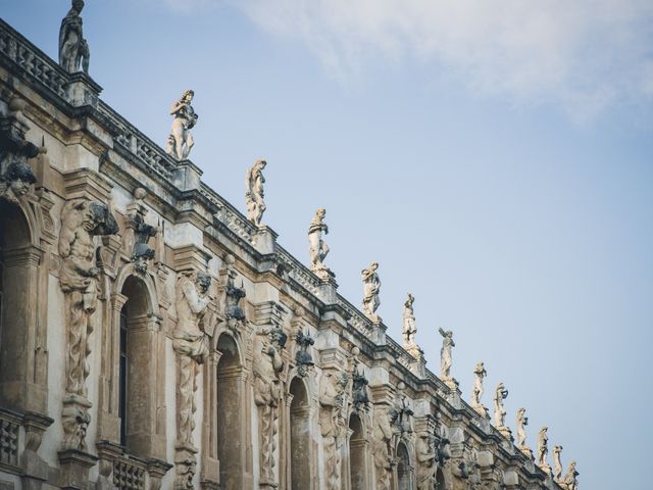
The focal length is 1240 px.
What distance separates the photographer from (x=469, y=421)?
47.6m

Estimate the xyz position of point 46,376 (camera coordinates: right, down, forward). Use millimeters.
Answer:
(-5089, 2382, 22531)

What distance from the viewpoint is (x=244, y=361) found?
30531mm

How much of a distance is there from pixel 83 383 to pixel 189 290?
16.9 ft

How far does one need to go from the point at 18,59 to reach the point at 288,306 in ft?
39.9

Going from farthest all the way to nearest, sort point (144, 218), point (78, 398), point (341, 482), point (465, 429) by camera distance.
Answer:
1. point (465, 429)
2. point (341, 482)
3. point (144, 218)
4. point (78, 398)

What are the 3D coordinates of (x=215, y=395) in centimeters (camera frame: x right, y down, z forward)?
(-257, 349, 2875)

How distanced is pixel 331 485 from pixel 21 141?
50.2ft

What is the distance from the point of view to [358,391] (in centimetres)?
3681

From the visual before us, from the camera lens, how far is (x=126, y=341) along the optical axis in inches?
1053

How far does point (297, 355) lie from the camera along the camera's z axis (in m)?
33.3

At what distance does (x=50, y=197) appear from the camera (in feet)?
78.3

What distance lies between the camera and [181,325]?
2772 cm

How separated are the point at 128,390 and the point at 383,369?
14174 mm

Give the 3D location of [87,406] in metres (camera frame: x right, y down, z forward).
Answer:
(-4.45, 3.01, 23.05)

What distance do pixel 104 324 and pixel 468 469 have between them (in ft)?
79.4

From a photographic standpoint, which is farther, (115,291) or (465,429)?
(465,429)

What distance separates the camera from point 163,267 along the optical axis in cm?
2775

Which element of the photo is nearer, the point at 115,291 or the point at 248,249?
the point at 115,291

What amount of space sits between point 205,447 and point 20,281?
6.94 m

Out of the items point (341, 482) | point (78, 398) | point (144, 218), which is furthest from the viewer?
point (341, 482)

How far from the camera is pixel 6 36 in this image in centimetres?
2356

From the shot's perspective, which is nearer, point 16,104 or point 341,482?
point 16,104
